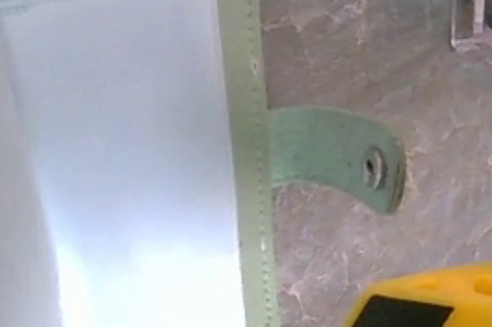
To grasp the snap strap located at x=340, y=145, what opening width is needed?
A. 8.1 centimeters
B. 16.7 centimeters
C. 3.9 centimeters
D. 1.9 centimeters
D
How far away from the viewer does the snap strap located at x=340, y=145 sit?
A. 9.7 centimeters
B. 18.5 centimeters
B
